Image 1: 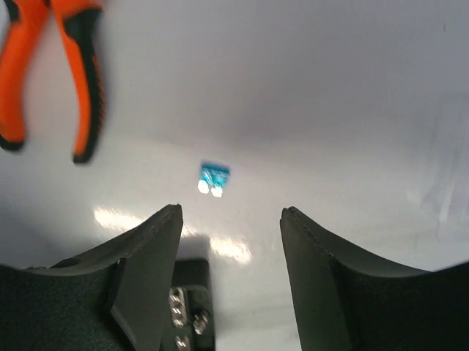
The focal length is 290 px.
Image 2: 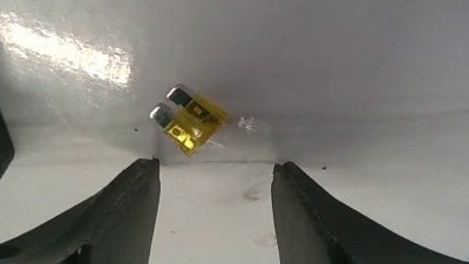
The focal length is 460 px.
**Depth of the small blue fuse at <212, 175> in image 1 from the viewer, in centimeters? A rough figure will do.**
20cm

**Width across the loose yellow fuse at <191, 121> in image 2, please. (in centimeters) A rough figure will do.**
2cm

